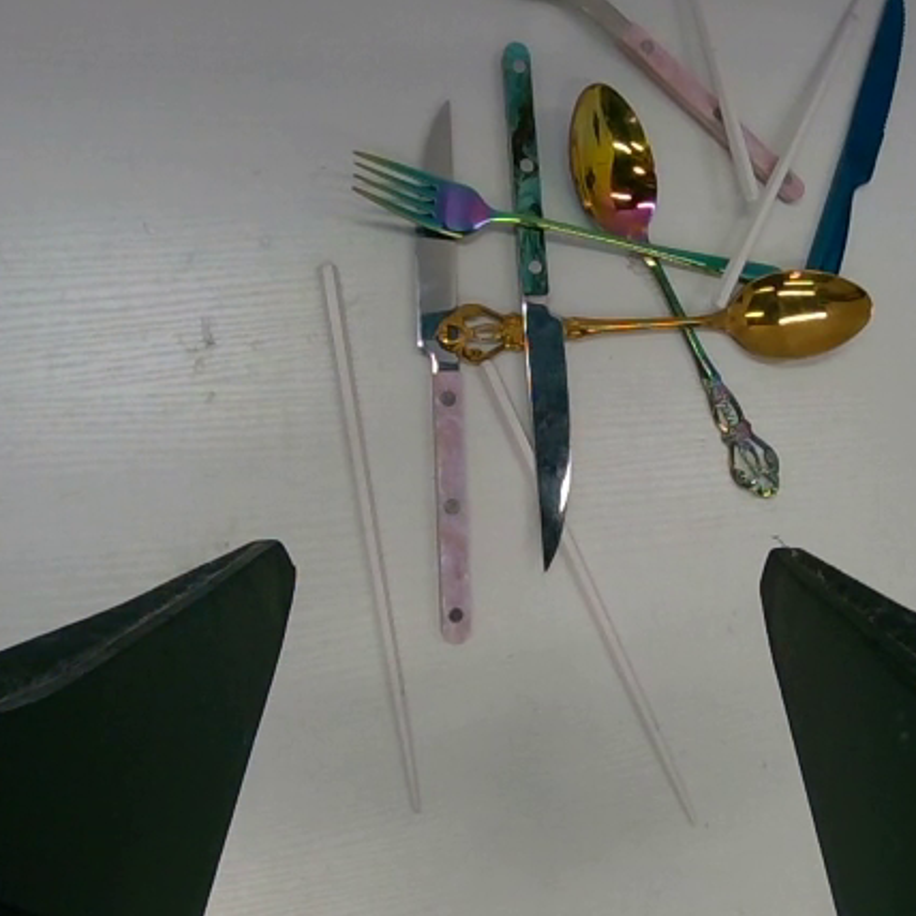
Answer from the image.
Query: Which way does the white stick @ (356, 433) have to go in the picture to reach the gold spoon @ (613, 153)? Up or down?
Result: up
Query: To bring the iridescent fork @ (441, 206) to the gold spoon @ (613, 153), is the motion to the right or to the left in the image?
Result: right
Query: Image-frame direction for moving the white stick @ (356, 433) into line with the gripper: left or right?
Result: right
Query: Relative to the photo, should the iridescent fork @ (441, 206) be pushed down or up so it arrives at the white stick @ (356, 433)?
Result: down
